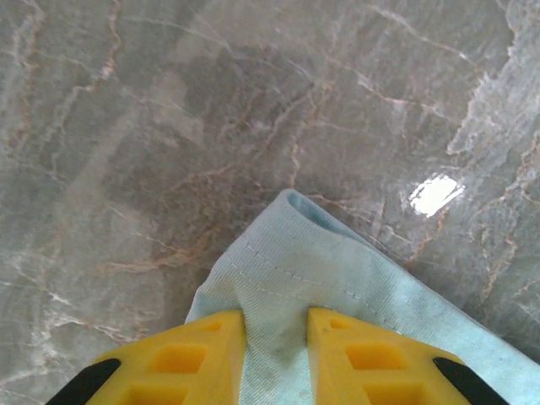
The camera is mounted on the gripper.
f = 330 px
depth to the spot at pixel <241, 297> - 3 in
camera-to-spot at pixel <157, 148> distance - 3 in
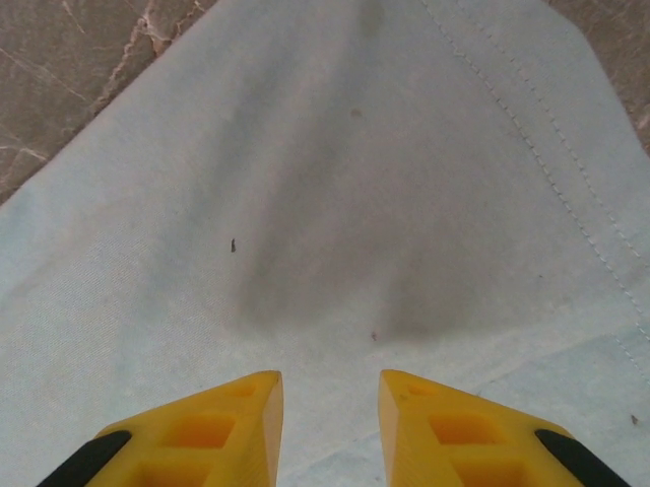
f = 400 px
depth to the spot at pixel <96, 294> - 5 in
camera-to-spot at pixel <216, 420> distance - 3 in
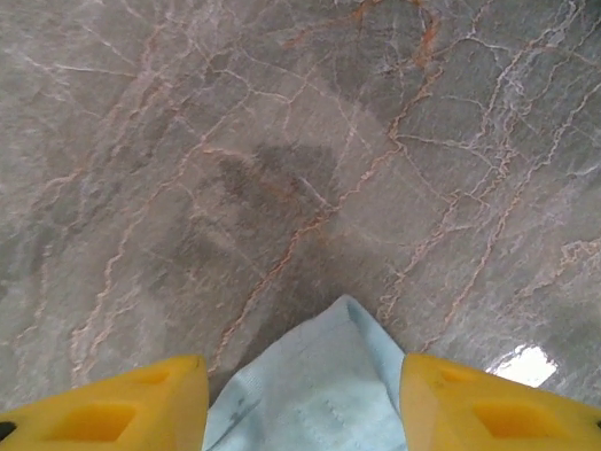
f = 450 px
depth to the spot at pixel <38, 235> - 5 in
camera-to-spot at pixel <314, 418> distance - 5 in
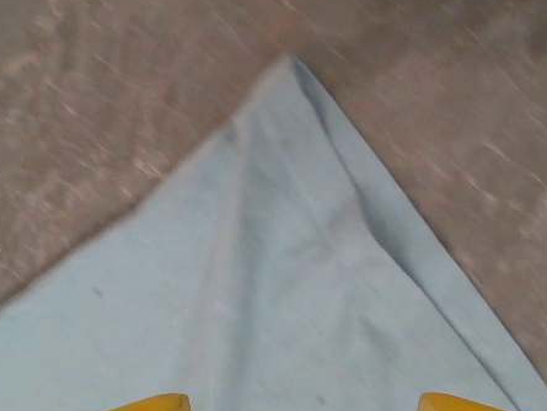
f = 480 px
depth to the spot at pixel <543, 358> - 7 in
camera-to-spot at pixel <94, 325> distance - 9 in
